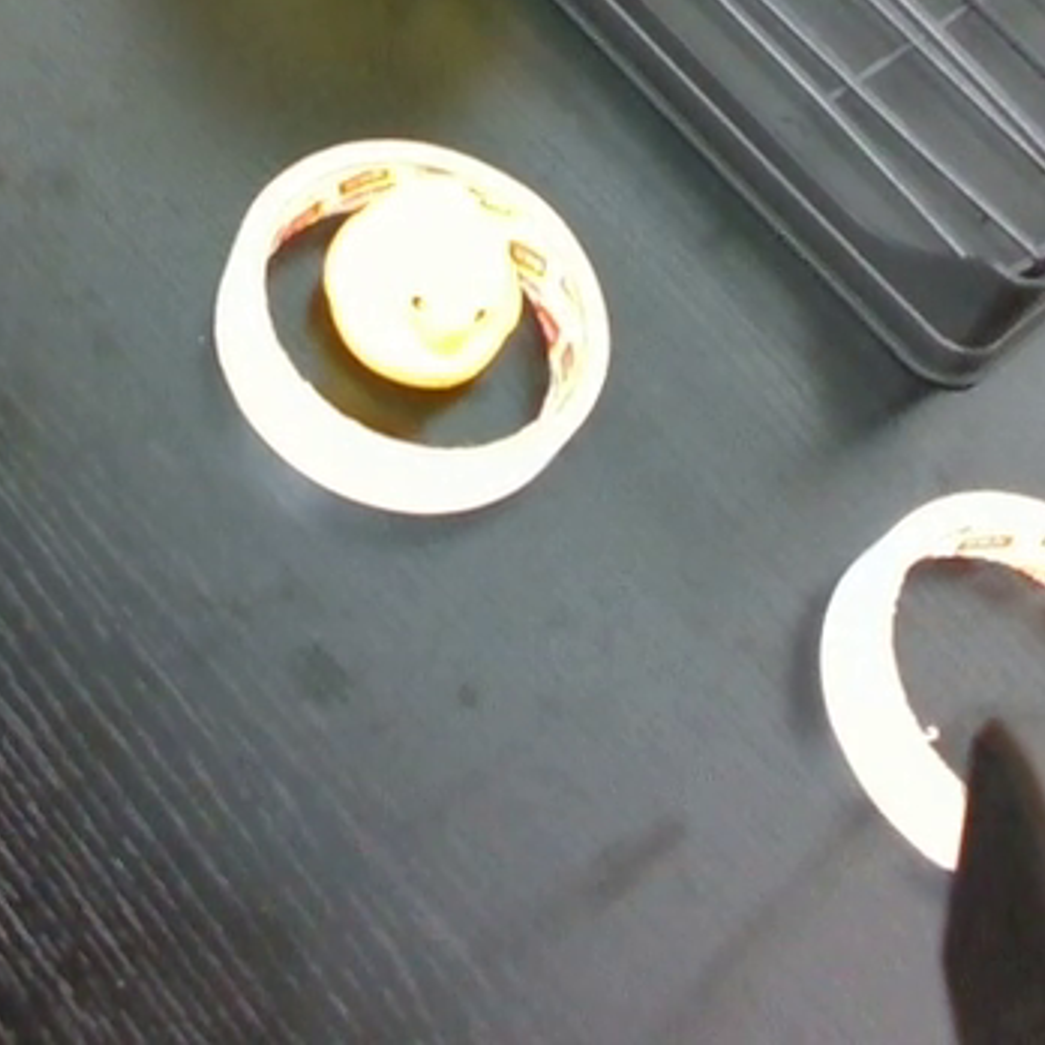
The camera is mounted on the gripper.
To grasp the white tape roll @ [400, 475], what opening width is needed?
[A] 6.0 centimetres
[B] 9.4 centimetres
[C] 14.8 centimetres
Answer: B
